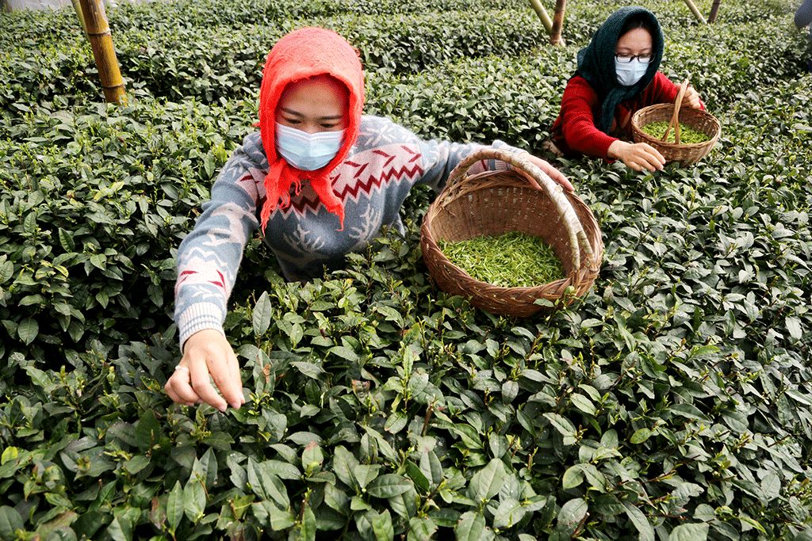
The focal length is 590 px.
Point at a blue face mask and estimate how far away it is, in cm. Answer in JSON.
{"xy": [307, 146], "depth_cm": 109.5}
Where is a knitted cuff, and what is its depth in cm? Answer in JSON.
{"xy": [199, 320], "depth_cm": 94.1}
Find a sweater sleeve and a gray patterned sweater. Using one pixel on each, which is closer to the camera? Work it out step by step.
Sweater sleeve: at (218, 243), depth ≈ 107.6 cm
Gray patterned sweater: at (304, 215), depth ≈ 126.5 cm
Comparison: 107.6 < 126.5
Closer to the camera: sweater sleeve
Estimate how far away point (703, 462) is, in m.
0.99
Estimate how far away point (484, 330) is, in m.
1.15
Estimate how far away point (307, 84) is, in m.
1.04
